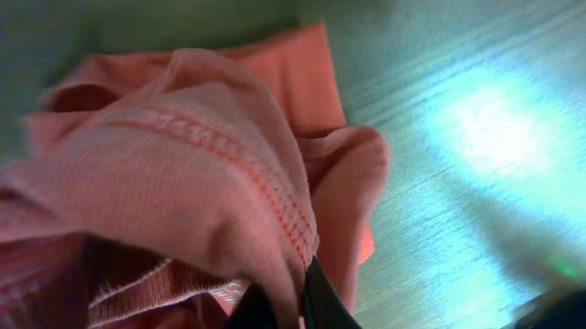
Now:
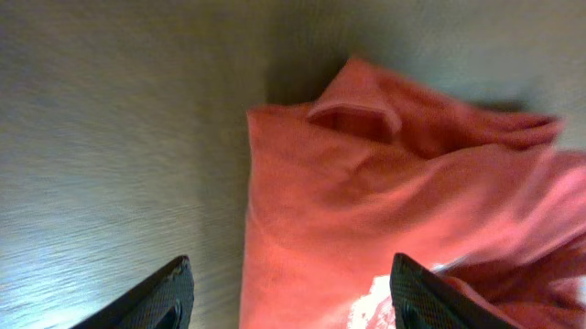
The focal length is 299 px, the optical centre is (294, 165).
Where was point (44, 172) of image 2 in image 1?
out of view
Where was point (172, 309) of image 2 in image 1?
on the gripper
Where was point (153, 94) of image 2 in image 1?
out of view
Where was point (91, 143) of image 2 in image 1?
out of view
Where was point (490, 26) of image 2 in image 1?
out of view
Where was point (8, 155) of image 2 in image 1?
out of view
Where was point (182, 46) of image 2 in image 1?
out of view
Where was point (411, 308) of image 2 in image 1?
on the gripper
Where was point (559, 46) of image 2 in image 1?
out of view
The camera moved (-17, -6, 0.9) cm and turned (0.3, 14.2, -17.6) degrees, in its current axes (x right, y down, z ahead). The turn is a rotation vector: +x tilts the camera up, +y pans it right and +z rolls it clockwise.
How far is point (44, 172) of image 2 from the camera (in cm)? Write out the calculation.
In image 1: out of view, so can't triangulate
Depth ≈ 14.0 cm
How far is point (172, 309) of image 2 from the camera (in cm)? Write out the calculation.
In image 1: it moves with the camera, so can't triangulate
Depth ≈ 8.0 cm
